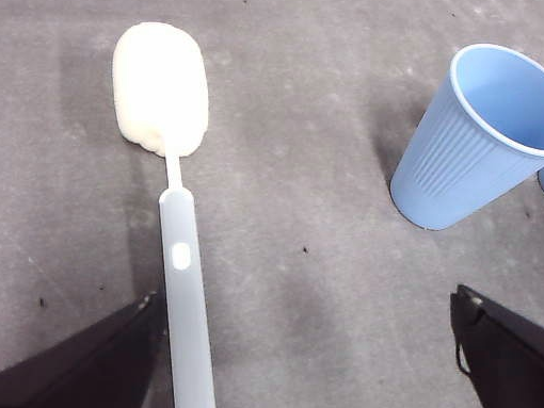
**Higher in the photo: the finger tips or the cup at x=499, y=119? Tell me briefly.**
The cup at x=499, y=119 is higher in the photo.

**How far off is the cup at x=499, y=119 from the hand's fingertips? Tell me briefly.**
About 8.2 inches from the cup at x=499, y=119.

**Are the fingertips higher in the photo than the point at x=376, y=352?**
Yes.

